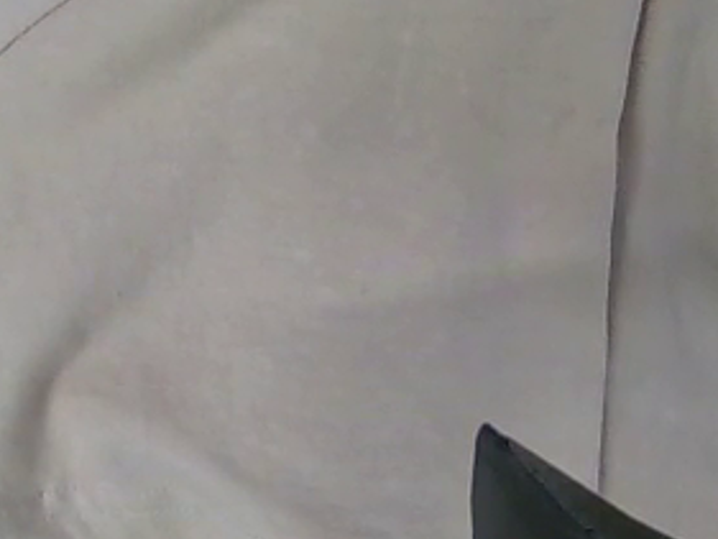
Quick one: depth of the spot at (67, 111) (meters)? Digits only.
Answer:
0.233
Estimate the camera's range to the spot at (341, 494). (Unit: meters) Digits only.
Answer:
0.242
Find out if the spot at (116, 369) is farther than 0.19 metres from the camera
Answer:
yes
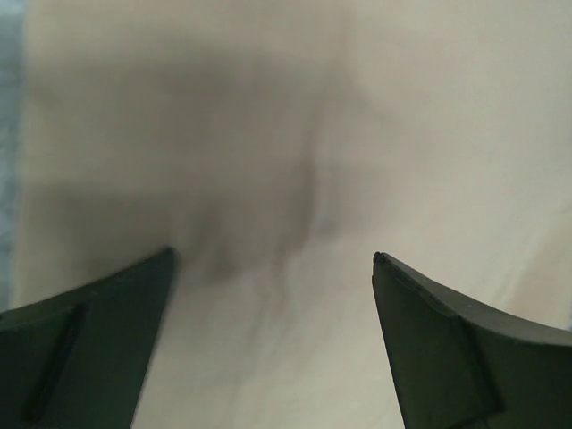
Quick one: depth of the spot at (364, 140) (meters)? Digits only.
Answer:
0.182
Estimate the camera's range to the spot at (362, 290). (Unit: meters) Digits only.
Answer:
0.235
Find out if the spot at (328, 296) is farther than 0.5 metres from the camera
Answer:
no
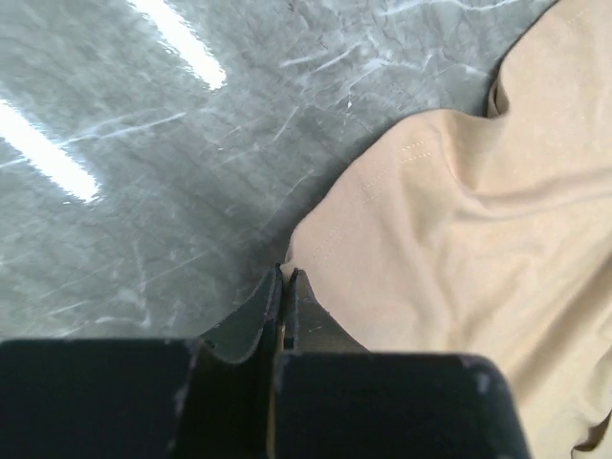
Quick one: depth of the spot at (316, 98) (meters)? Digits only.
Answer:
0.180
Estimate the camera's range to the spot at (548, 79). (Unit: meters) Digits only.
Answer:
0.223
Find out if the spot at (323, 164) is farther than 0.1 metres from the camera
Answer:
yes
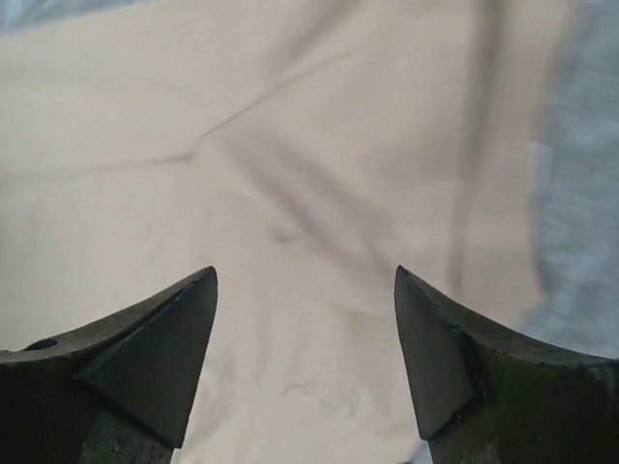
Quick one: depth of the spot at (67, 135) (meters)? Digits only.
Answer:
0.329
Estimate the camera's range to the spot at (233, 350). (Unit: meters) Digits only.
Answer:
0.309
Find out if the spot at (103, 18) is farther than 0.15 metres from the camera
Answer:
yes
